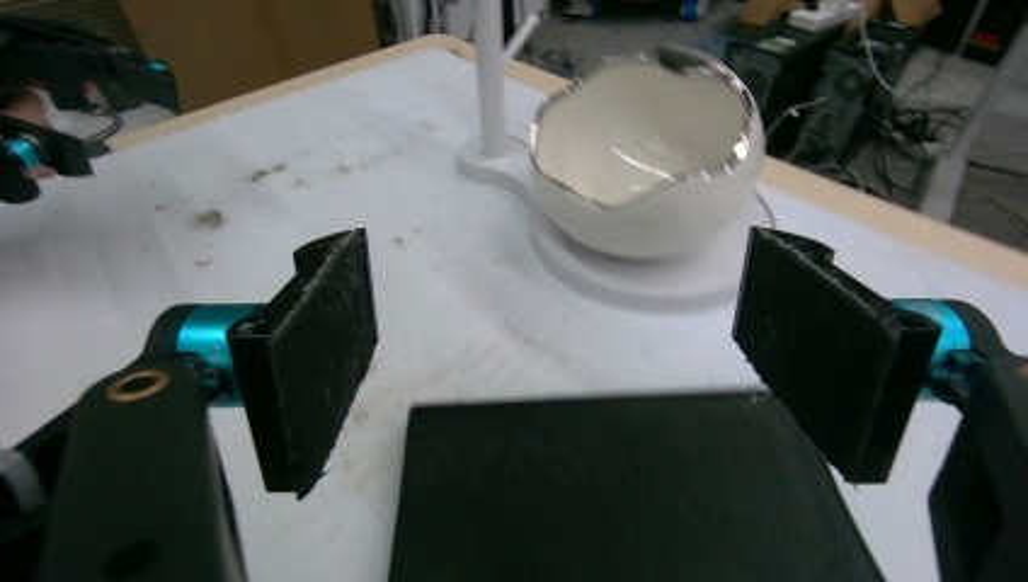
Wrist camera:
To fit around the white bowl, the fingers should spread 12.5 cm.
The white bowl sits 35.7 cm from the camera.
